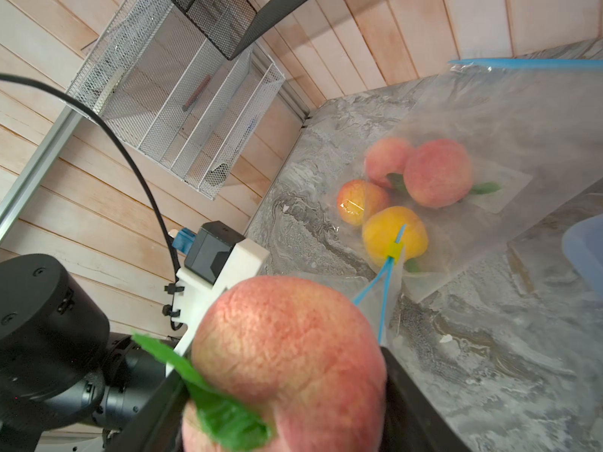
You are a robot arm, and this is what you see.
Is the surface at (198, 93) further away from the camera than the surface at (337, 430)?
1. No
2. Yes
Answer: 2
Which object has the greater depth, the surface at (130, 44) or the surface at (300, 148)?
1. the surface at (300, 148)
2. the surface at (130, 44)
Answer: 1
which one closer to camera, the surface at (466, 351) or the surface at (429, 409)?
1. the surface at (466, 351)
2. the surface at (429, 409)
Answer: 2
